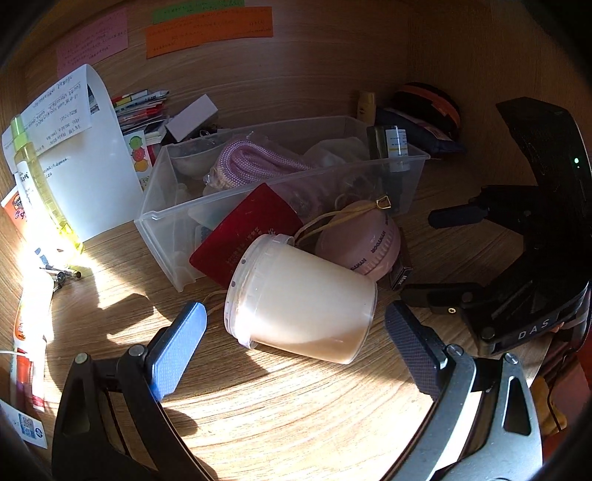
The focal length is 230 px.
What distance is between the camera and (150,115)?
20.0 cm

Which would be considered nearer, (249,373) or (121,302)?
(249,373)

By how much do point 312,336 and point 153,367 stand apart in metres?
0.07

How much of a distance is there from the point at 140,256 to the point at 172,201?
0.233 ft

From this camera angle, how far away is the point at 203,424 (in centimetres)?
9.5

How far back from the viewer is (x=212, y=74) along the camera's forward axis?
27.8cm

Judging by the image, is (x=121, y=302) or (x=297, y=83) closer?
(x=121, y=302)

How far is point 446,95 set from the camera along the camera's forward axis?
0.959ft

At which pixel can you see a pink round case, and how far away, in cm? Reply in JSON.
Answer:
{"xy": [360, 241], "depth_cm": 13.2}

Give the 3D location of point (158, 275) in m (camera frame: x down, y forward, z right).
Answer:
(0.034, 0.183, -0.128)

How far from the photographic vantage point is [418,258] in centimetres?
18.6

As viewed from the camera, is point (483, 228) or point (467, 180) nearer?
point (483, 228)

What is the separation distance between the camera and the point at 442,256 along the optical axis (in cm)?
18.5

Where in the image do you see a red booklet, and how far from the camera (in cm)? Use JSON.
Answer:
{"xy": [245, 232], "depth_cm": 14.9}

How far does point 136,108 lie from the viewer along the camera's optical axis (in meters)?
0.18

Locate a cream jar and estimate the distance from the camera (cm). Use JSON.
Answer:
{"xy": [299, 300], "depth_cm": 10.1}

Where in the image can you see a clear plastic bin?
(155, 218)

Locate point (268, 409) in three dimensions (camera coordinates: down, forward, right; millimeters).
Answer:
(100, 106, -16)

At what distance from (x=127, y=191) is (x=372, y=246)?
285 mm

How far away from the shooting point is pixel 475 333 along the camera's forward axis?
0.08 m

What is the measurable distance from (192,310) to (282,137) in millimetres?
253

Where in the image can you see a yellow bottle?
[40, 192]
